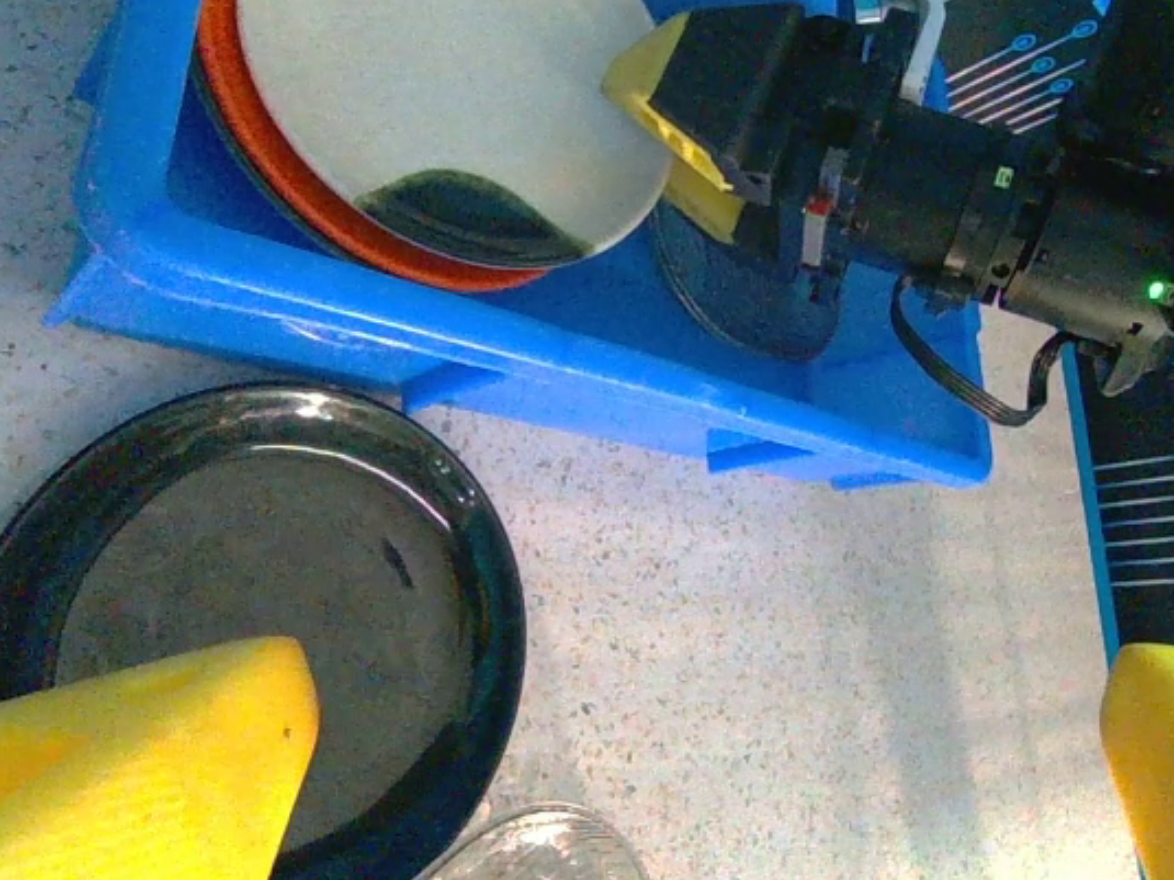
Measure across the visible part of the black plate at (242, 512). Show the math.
Actual size ≈ 14.8 cm
Edge pixels: (68, 464), (492, 769)
Size in the image = √((492 - 68)² + (769 - 464)²) = 522 px
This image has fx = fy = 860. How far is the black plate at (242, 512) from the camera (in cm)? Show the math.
Distance = focal length · actual size / size in the image = 860 · 14.8 / 522 = 24.4 cm
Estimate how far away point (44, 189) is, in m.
0.227
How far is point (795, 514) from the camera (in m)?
0.443
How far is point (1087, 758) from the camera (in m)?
0.653
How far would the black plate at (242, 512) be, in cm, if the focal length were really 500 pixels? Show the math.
Distance = focal length · actual size / size in the image = 500 · 14.8 / 522 = 14.2 cm
